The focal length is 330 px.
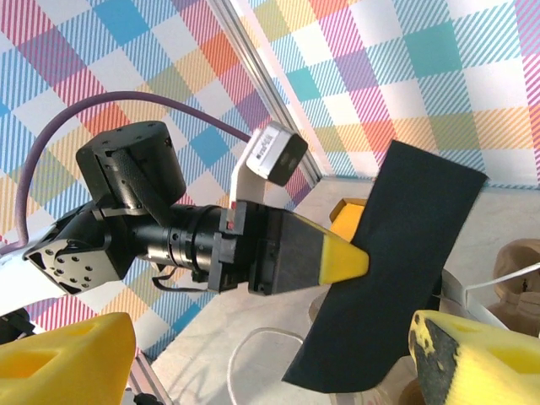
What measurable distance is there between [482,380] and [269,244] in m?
0.18

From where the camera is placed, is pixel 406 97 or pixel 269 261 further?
pixel 406 97

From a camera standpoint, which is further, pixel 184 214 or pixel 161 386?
pixel 161 386

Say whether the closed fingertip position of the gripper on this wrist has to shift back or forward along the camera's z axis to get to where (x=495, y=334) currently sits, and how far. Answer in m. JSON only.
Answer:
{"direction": "back", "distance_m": 0.019}

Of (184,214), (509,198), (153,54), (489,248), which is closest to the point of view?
(184,214)

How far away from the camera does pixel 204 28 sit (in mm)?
842

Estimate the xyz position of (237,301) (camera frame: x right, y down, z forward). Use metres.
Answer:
(-0.070, 0.239, 0.810)

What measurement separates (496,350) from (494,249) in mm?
616

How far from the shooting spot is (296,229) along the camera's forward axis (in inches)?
9.20

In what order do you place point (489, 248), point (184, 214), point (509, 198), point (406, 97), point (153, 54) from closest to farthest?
1. point (184, 214)
2. point (489, 248)
3. point (509, 198)
4. point (406, 97)
5. point (153, 54)

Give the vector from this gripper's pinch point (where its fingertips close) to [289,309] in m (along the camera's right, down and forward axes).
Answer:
(0.049, 0.189, 0.612)

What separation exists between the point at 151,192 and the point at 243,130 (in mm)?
730

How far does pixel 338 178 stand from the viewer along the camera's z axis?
3.424ft

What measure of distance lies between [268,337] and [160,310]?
33.9cm

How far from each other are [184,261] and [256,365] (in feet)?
1.50

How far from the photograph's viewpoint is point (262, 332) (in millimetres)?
696

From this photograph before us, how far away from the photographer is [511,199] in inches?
24.97

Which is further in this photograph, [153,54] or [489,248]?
[153,54]

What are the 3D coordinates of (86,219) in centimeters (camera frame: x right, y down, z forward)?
(-15.1, 1.4, 27.7)

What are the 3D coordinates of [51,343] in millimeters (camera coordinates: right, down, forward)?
(-47, 31, 72)

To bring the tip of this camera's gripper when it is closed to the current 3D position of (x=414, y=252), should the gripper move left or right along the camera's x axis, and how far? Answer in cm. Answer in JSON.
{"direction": "right", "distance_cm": 10.2}

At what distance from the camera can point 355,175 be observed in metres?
0.99

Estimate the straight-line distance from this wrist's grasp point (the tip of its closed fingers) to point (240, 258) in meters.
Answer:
0.14

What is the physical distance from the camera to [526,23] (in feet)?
1.60

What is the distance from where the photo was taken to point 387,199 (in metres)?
0.23

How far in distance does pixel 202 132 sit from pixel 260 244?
0.69m

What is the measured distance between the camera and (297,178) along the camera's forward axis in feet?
3.59
